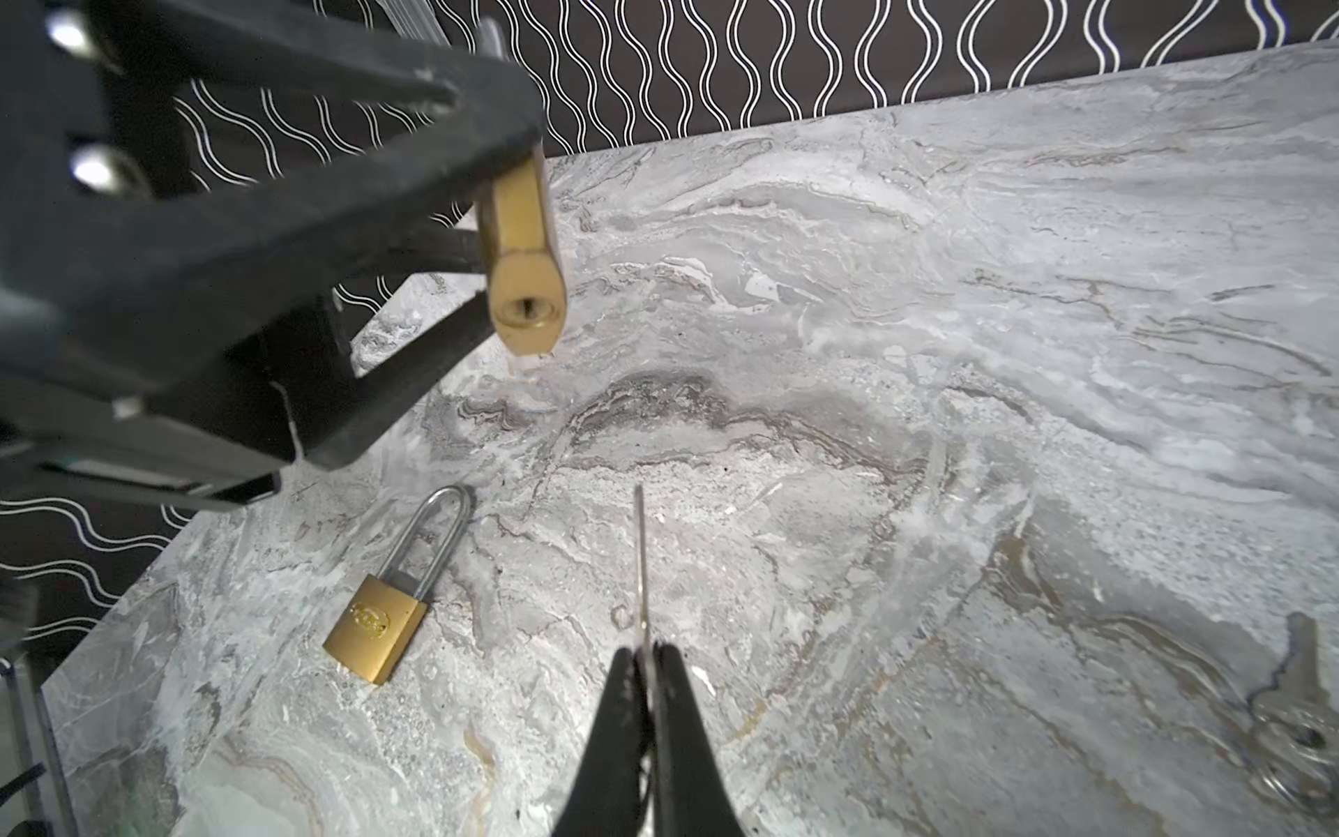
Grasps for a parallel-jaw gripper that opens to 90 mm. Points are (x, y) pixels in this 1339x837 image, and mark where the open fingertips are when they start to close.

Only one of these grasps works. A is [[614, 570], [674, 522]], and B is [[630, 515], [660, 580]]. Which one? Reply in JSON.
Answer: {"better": "A", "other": "slips"}

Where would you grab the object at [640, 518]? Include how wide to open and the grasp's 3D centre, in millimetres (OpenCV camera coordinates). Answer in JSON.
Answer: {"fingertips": [[622, 558], [668, 547]], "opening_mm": 27, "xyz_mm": [0, 76, 258]}

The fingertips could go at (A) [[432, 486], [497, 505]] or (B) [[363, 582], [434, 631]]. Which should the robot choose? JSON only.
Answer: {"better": "B", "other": "slips"}

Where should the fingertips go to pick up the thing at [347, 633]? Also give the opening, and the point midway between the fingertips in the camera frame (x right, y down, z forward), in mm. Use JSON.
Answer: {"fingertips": [[373, 561], [450, 616]], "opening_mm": 90, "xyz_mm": [-153, 110, 303]}

